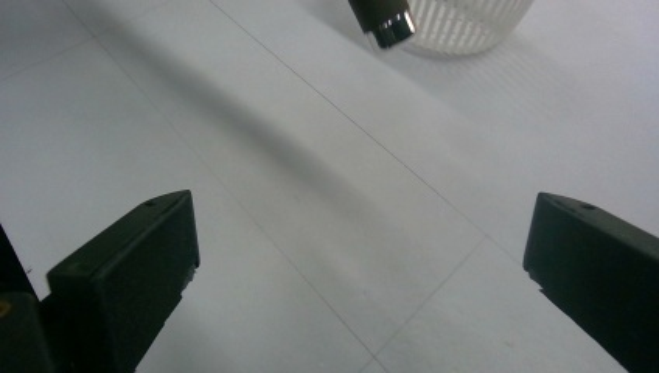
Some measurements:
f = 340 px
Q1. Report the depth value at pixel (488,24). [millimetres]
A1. 229

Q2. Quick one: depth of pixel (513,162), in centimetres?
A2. 21.6

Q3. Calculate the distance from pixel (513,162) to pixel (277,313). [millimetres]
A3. 171

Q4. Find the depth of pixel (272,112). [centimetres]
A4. 23.1

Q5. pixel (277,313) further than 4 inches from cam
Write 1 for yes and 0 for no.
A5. 1

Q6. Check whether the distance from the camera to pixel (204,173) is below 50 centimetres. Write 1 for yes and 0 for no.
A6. 1

